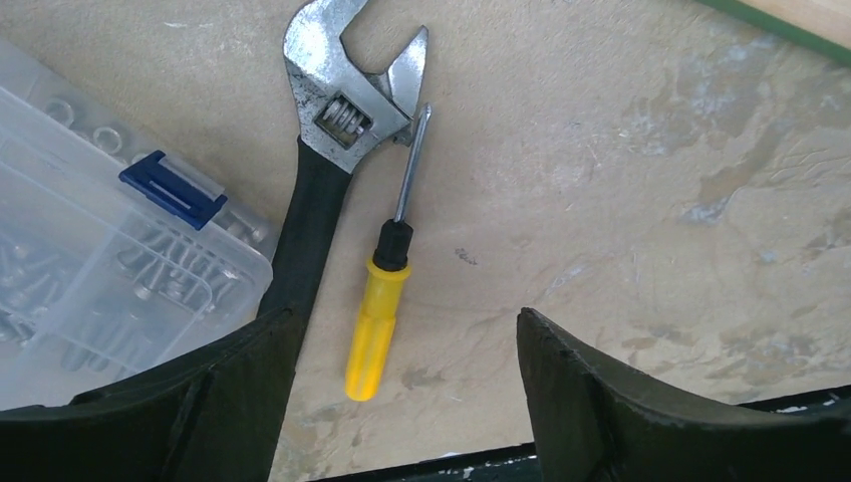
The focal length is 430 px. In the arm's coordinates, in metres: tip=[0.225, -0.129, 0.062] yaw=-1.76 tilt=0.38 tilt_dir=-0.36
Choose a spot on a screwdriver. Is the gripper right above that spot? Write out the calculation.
Screwdriver: pixel (388, 268)
Where the gripper would land: (406, 267)
Gap right in the image ≈ -0.007 m
Gap up in the image ≈ 0.001 m
Image right, in the arm's axes = (cos(yaw), sin(yaw)) = (cos(-1.76), sin(-1.76)) = (-0.188, -0.982)
Image up, in the arm's axes = (-sin(yaw), cos(yaw)) = (0.982, -0.188)
Move = gap right × image right + gap up × image up = -0.007 × (-0.188, -0.982) + 0.001 × (0.982, -0.188) = (0.002, 0.007) m
Goal = tip + move = (0.225, -0.129) + (0.002, 0.007) = (0.227, -0.122) m
Distance to move = √(0.002² + 0.007²) = 0.007 m
Lined up (within 0.02 m)? 0.007 < 0.02, so yes
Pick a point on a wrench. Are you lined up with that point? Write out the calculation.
Wrench: pixel (355, 105)
Where the gripper would land: (406, 267)
Gap right in the image ≈ -0.016 m
Gap up in the image ≈ 0.064 m
Image right, in the arm's axes = (cos(yaw), sin(yaw)) = (cos(-1.76), sin(-1.76)) = (-0.188, -0.982)
Image up, in the arm's axes = (-sin(yaw), cos(yaw)) = (0.982, -0.188)
Move = gap right × image right + gap up × image up = -0.016 × (-0.188, -0.982) + 0.064 × (0.982, -0.188) = (0.066, 0.004) m
Goal = tip + move = (0.225, -0.129) + (0.066, 0.004) = (0.291, -0.125) m
Distance to move = √(0.066² + 0.004²) = 0.066 m
Lined up (within 0.02 m)? 0.066 ≥ 0.02, so no
